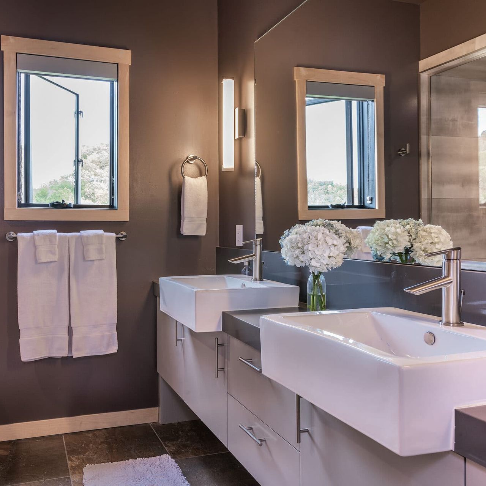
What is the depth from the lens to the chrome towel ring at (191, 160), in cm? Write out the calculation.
Edges: (181, 165), (207, 165)
Actual size across the view ≈ 15.8 cm
Apparent size = 207 - 181 = 26 px
Focal length ≈ 480 px
Depth = focal length × actual size / apparent size = 480 × 15.8 / 26 = 291.7 cm
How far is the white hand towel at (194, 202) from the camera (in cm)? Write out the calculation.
Edges: (194, 177), (194, 235)
Actual size across the view ≈ 33.5 cm
Apparent size = 235 - 177 = 58 px
Depth = focal length × actual size / apparent size = 480 × 33.5 / 58 = 277.2 cm
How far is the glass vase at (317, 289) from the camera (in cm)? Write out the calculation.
Edges: (317, 272), (317, 311)
Actual size across the view ≈ 13.6 cm
Apparent size = 311 - 272 = 39 px
Depth = focal length × actual size / apparent size = 480 × 13.6 / 39 = 167.4 cm
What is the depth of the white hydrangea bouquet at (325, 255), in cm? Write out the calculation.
Edges: (356, 230), (308, 310)
Actual size across the view ≈ 32.3 cm
Apparent size = √((356 - 308)² + (310 - 230)²) = 93 px
Depth = focal length × actual size / apparent size = 480 × 32.3 / 93 = 166.7 cm
